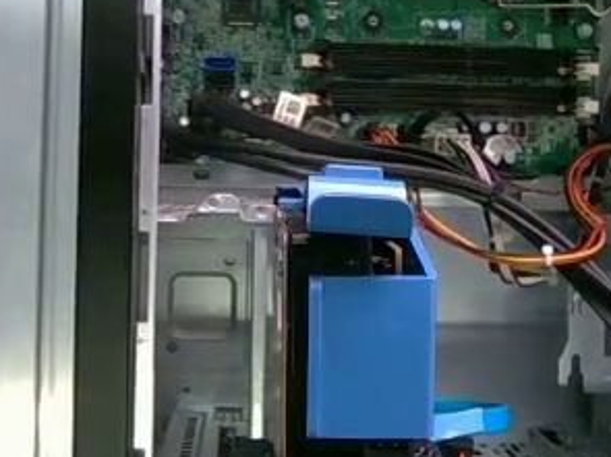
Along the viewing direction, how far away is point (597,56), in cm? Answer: 43.7 cm.
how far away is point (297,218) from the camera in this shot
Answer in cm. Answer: 14.0 cm.
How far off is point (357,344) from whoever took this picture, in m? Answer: 0.128 m.
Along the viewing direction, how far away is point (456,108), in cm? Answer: 43.6 cm.
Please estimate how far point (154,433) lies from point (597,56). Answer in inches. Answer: 12.3 in.
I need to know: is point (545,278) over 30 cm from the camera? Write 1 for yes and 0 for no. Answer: 1
